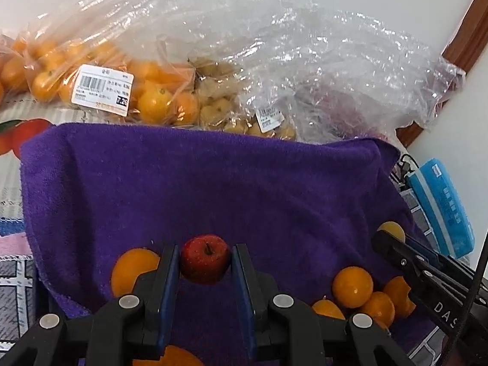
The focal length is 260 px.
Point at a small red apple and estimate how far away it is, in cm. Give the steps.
Pixel: (205, 255)
Edges: (205, 234), (205, 284)
Size in pixels = 284 - 234 = 50 px
Real size ≈ 2.3 cm
Depth = focal length * real size / size in pixels = 260 * 2.3 / 50 = 12.0 cm
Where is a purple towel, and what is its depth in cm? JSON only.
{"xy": [105, 191], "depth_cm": 16.3}
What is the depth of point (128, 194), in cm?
17.1
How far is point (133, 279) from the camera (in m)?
0.119
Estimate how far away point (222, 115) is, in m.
0.232
